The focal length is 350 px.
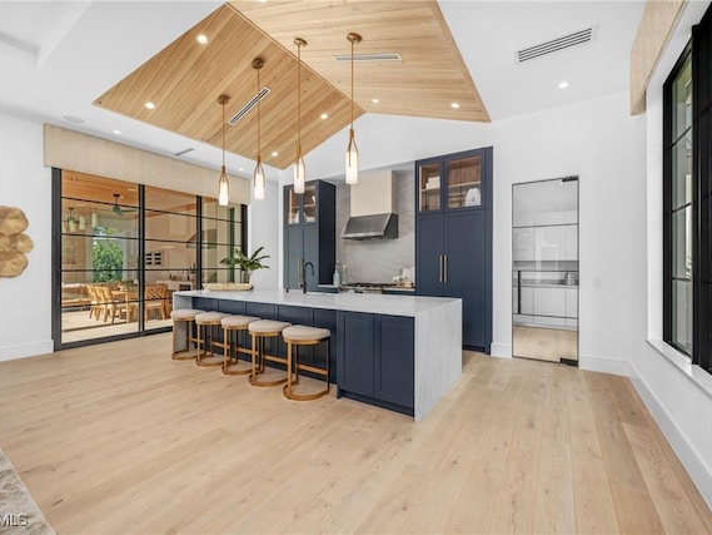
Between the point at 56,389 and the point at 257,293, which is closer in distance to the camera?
the point at 56,389

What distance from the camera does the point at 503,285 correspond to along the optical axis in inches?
183

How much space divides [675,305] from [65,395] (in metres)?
5.34

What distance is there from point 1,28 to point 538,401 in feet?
18.7

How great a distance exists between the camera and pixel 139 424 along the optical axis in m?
2.61

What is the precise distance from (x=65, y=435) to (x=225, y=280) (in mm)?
4976

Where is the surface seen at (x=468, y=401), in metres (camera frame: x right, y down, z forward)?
(0.98, 1.17, 3.13)

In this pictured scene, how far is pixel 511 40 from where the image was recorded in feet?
10.1

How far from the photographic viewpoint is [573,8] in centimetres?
269

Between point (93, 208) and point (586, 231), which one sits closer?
point (586, 231)

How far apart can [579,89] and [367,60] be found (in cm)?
232

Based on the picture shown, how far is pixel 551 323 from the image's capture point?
4.43m

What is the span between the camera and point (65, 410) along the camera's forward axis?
283 centimetres

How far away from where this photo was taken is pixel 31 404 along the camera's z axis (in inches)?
116

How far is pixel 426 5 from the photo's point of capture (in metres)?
2.71

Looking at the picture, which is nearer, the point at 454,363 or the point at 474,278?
the point at 454,363

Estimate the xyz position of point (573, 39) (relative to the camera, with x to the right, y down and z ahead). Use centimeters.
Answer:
(183, -192, 306)

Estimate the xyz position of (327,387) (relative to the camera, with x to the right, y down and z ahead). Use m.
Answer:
(-0.28, 1.14, 3.34)

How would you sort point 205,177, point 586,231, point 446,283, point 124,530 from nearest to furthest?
point 124,530
point 586,231
point 446,283
point 205,177

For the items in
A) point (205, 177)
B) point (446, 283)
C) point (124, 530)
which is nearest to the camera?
point (124, 530)

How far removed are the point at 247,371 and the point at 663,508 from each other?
11.2 ft

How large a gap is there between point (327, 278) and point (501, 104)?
3.95 metres

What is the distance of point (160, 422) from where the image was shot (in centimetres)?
263
